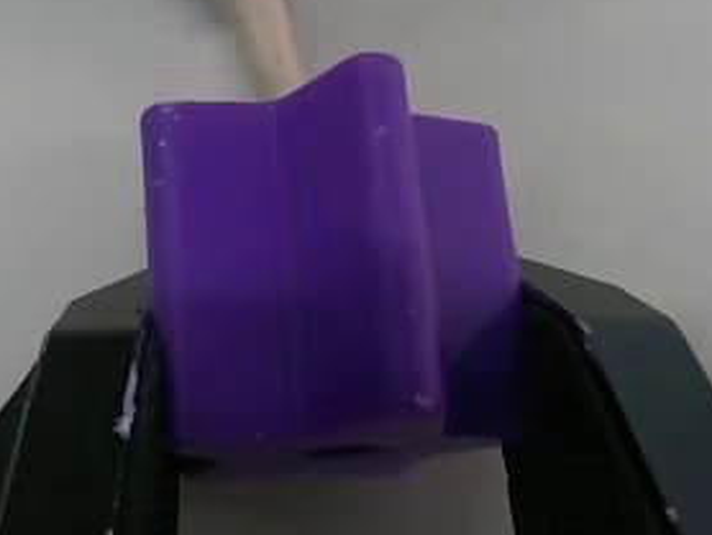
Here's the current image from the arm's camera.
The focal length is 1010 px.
[request] What's the depth to the purple block near (326, 293)? Give it in centimetres. Tell me briefly.
[reply] Roughly 7.6 cm.
[request] What's the depth to point (139, 326)? Give it in centimetres. Tell me briefly.
[reply] Roughly 7.5 cm.
[request] What's the depth to point (139, 11)? Give it in centimetres. Tell me briefly.
[reply] Roughly 10.8 cm.
[request] What's the depth to point (221, 382)? Give it in centimetres. Tell me briefly.
[reply] Roughly 7.5 cm.
[request] What's the depth to point (428, 270)? Give it in centimetres. Tell me briefly.
[reply] Roughly 7.5 cm.
[request] What's the depth to point (347, 24)? Give it in centimetres. Tell me briefly.
[reply] Roughly 11.0 cm.
